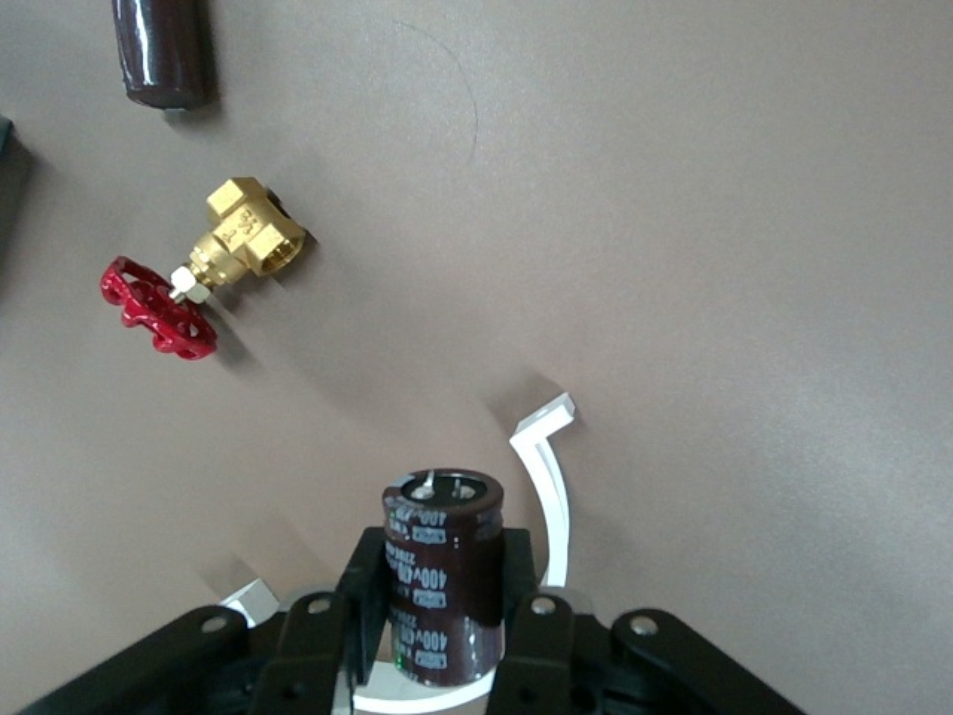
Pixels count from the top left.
If someone blew on the red handwheel from the side facing the middle of the photo, which way would it drift in the image, left or right?
=> left
Suppose the dark brown electrolytic capacitor and the red handwheel swapped spots. In the image, which side of the red handwheel would the dark brown electrolytic capacitor then be on: left or right?
=> left
Sorting items by how far they are from the camera, closest first, does the dark brown electrolytic capacitor come after the red handwheel?
=> no
